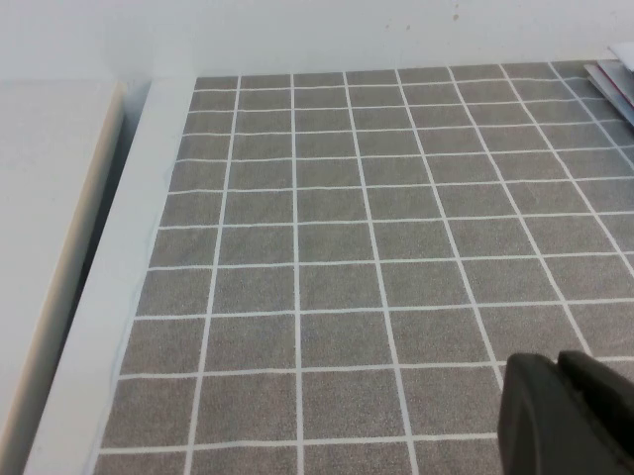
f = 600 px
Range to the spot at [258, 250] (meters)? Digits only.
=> 0.371
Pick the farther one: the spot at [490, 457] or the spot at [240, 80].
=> spot at [240, 80]
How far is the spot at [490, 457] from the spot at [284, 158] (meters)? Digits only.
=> 0.267
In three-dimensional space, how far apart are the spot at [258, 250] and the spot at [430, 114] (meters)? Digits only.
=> 0.217
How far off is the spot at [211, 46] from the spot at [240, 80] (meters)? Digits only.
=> 0.039
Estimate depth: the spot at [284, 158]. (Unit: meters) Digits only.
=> 0.453
